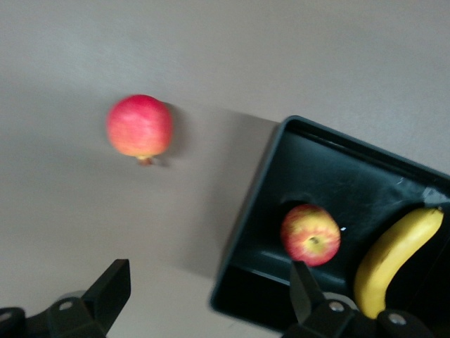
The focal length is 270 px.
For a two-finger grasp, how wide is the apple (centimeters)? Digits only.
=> 6.9
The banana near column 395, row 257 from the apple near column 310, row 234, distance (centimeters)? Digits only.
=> 12.5
